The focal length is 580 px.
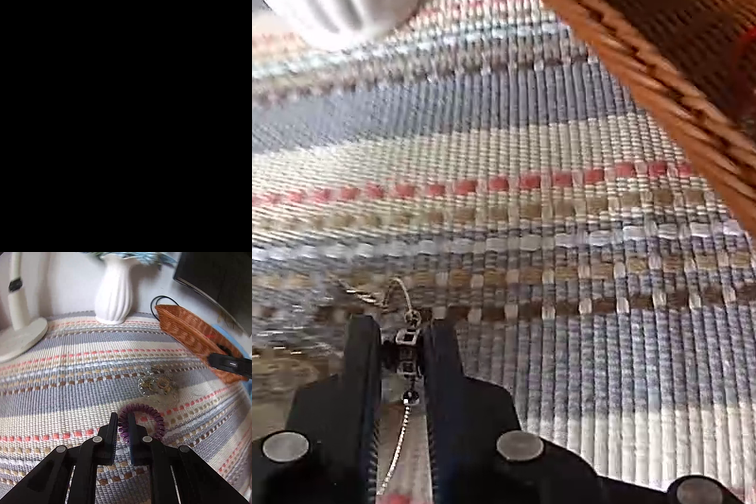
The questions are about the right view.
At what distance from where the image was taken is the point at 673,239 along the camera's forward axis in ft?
0.676

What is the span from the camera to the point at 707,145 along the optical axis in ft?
0.484

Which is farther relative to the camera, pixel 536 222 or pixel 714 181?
pixel 536 222

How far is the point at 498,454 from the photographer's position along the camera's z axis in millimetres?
82

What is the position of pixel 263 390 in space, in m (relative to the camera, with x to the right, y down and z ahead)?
(-0.088, 0.054, 0.199)

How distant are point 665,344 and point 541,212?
0.070 m

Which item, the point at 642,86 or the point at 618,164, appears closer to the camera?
the point at 642,86

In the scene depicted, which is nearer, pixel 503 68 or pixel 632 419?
pixel 632 419

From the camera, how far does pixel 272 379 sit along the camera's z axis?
20.1cm

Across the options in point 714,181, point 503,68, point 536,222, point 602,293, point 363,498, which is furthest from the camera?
point 503,68

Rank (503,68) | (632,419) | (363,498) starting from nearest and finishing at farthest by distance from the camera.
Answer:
(363,498)
(632,419)
(503,68)

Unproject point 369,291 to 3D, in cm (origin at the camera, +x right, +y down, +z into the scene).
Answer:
(-5.0, 1.5, 21.6)

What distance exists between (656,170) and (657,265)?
0.043 metres

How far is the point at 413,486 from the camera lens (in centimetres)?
17.5

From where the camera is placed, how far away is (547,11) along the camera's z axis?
0.936ft

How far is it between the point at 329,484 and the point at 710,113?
0.428 feet

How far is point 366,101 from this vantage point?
0.272 meters

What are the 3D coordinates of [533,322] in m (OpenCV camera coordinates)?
(0.010, 0.024, 0.200)

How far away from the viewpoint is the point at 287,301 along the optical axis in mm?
218

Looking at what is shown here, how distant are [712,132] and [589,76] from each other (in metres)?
0.118

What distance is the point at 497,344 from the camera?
0.197m

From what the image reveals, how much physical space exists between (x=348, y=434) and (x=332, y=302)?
0.139 meters

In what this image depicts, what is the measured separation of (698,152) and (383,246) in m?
0.128
